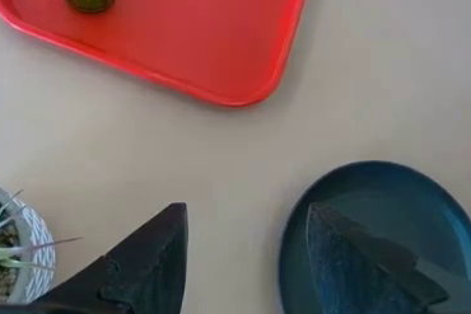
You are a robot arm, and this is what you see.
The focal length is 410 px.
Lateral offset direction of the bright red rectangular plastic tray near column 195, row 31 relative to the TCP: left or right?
left
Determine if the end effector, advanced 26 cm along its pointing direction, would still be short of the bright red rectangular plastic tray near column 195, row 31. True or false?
true
